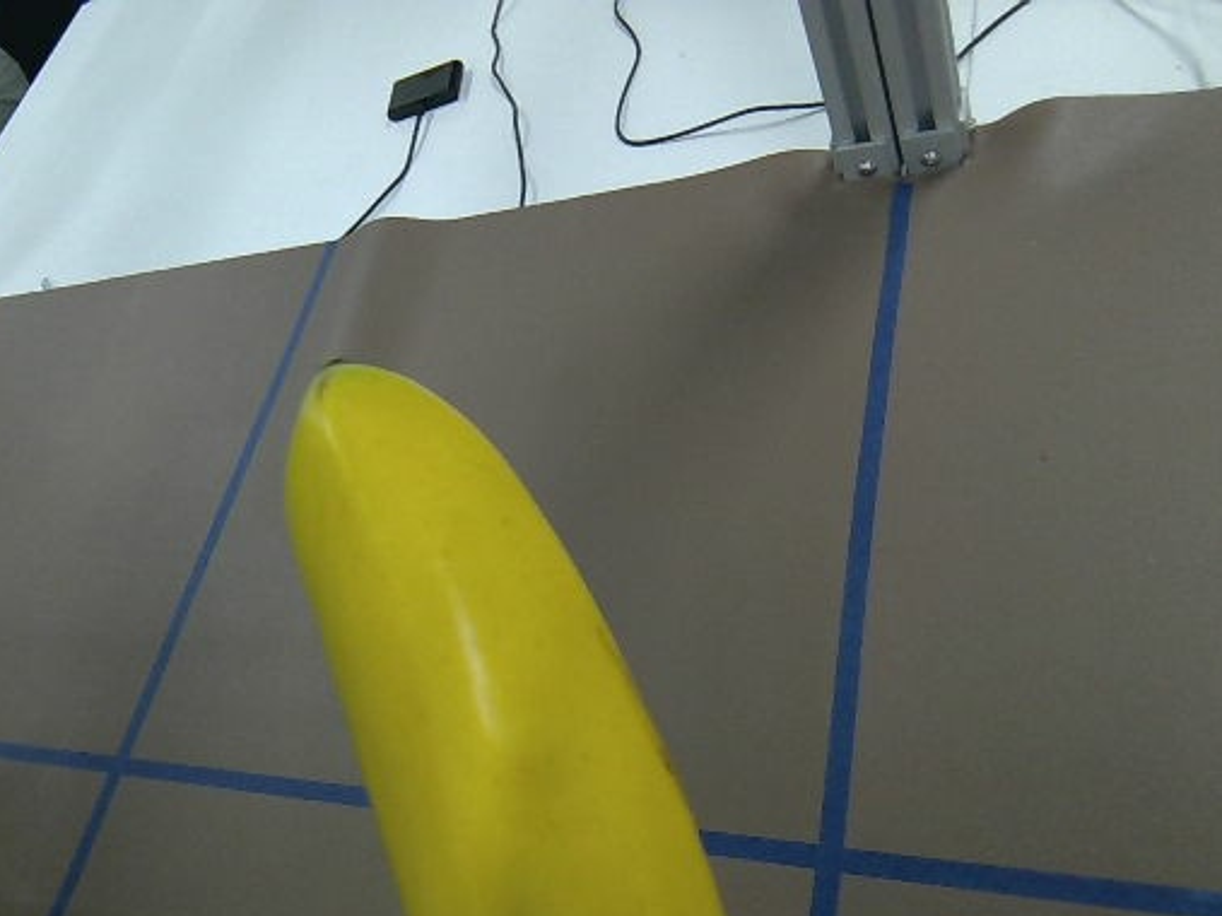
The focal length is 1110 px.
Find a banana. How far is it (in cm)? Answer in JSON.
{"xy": [541, 832], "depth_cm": 14.0}
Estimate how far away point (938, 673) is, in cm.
45.7
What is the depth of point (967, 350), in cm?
52.8
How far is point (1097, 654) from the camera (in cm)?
43.3
